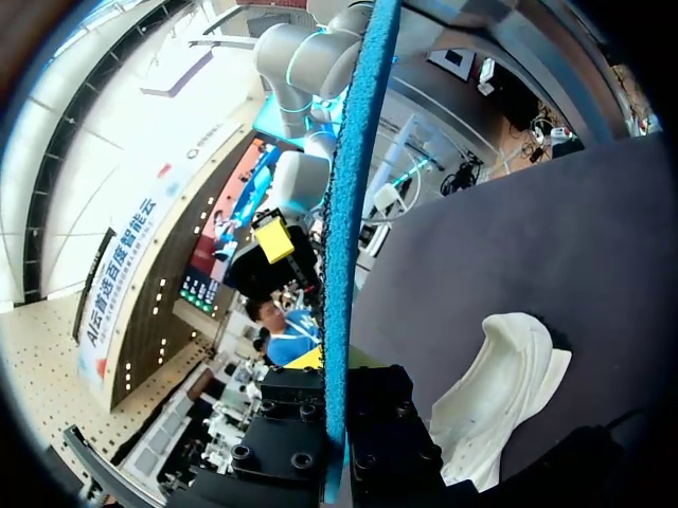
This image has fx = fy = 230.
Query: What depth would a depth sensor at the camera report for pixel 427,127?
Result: Maybe 214 centimeters.
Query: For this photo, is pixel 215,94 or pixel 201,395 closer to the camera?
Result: Pixel 215,94 is in front.
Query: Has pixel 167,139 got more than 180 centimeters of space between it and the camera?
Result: yes
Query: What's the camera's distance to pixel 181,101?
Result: 331 centimeters.
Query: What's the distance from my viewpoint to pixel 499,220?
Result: Around 35 centimeters.
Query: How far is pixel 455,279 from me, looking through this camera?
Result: Roughly 42 centimeters from the viewpoint.
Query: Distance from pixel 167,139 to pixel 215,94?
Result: I'd say 169 centimeters.
